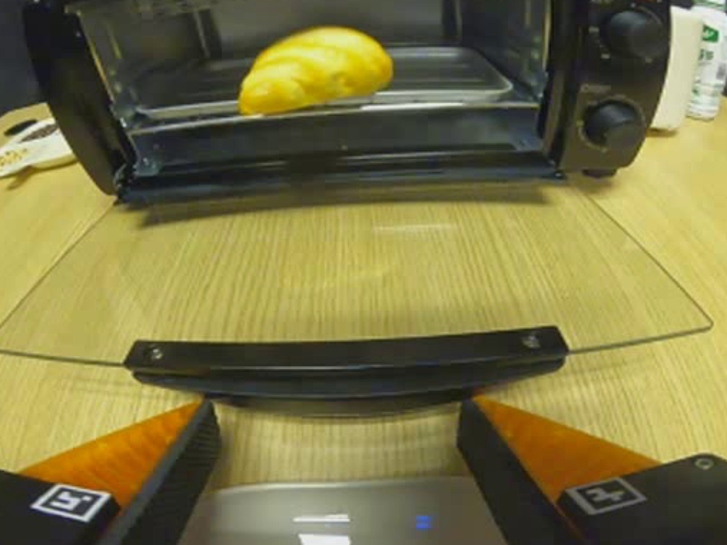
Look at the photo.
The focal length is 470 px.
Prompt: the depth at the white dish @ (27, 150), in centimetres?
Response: The z-distance from the camera to the white dish @ (27, 150) is 41.2 cm.

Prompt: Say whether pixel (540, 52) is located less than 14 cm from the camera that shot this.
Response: No.

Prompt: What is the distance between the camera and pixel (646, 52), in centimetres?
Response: Pixel (646, 52) appears at a camera distance of 19.3 cm.

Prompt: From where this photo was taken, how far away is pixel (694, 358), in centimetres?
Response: The camera is separated from pixel (694, 358) by 17.3 cm.

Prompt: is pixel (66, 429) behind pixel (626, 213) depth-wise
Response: No.

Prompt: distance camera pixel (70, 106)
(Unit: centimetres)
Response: The camera is separated from pixel (70, 106) by 22.7 cm.

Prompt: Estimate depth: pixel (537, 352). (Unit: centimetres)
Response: The distance between the camera and pixel (537, 352) comes out to 15.5 cm.

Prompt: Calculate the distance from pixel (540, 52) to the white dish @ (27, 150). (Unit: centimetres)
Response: Straight-line distance, pixel (540, 52) to the white dish @ (27, 150): 51.5 cm.

